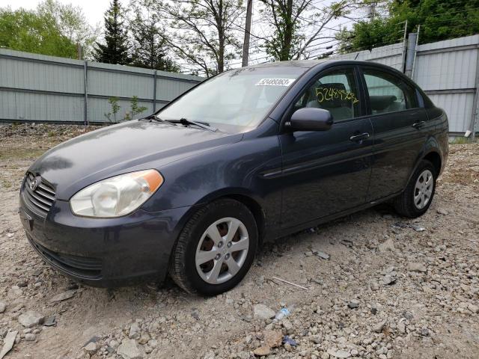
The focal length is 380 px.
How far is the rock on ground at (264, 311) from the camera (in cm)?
237.3
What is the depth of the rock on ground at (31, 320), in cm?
227.5
